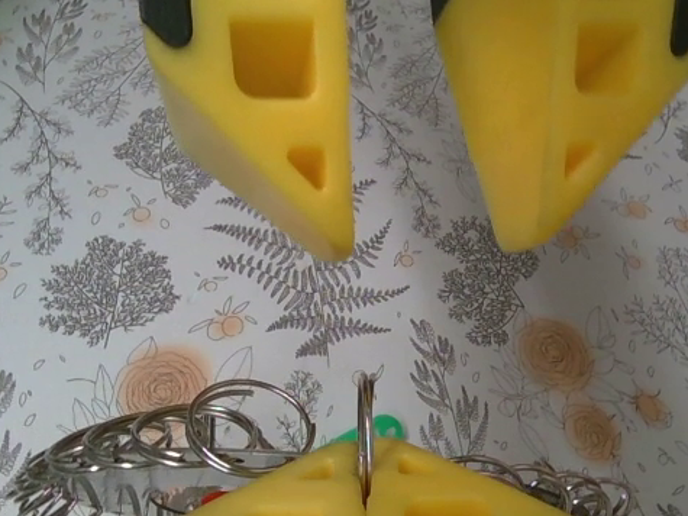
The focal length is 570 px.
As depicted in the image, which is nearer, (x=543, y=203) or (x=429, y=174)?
(x=543, y=203)

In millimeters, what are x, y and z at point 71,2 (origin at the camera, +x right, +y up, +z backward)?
(-184, 173, -382)

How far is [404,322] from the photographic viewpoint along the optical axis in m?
0.291

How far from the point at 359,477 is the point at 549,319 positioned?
252mm

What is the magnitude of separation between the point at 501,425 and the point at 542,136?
0.701ft

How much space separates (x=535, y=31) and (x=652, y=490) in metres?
0.257

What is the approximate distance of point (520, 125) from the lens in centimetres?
9.1

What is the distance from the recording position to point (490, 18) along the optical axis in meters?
0.100

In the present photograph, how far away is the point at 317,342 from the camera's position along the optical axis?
0.912 feet

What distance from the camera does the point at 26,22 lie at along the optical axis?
1.199 ft

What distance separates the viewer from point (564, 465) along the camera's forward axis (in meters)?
0.263

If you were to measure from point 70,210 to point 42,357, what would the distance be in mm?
81

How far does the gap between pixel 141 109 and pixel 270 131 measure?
297mm

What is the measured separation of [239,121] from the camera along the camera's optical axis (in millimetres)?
74

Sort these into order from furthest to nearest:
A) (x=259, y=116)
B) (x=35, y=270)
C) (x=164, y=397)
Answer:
(x=35, y=270) → (x=164, y=397) → (x=259, y=116)

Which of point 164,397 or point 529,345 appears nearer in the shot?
point 164,397

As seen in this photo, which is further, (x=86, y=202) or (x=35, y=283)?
(x=86, y=202)

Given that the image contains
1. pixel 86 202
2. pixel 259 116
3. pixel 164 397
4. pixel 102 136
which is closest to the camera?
pixel 259 116

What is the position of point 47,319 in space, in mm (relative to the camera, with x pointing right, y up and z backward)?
(-138, -29, -265)

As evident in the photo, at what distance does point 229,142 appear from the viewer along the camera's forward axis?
0.245 ft

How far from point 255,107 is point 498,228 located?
49mm

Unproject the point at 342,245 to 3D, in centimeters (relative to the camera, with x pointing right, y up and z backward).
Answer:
(0.0, 0.2, -8.1)

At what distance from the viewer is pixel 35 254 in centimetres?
28.1
